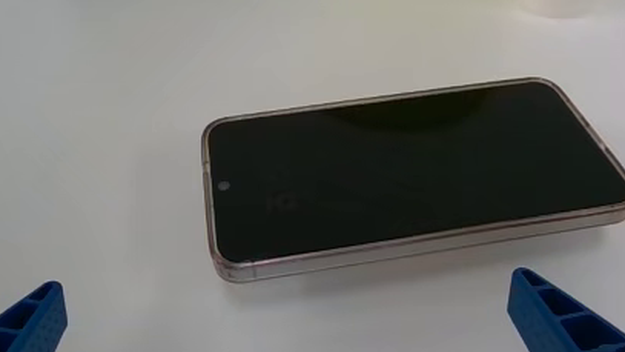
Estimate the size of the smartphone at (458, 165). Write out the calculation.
Physical size: about 16.3 cm
Edges: (206, 205), (602, 143)
Apparent size = sqrt((602 - 206)^2 + (205 - 143)^2) = 401 px
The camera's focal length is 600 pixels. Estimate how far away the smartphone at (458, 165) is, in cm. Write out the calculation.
Depth = focal length * physical size / apparent size = 600 * 16.3 / 401 = 24.4 cm
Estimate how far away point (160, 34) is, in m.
0.393
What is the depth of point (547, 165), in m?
0.238
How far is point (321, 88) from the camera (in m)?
0.342
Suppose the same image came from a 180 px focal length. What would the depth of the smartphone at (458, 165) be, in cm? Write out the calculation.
Depth = focal length * physical size / apparent size = 180 * 16.3 / 401 = 7.3 cm
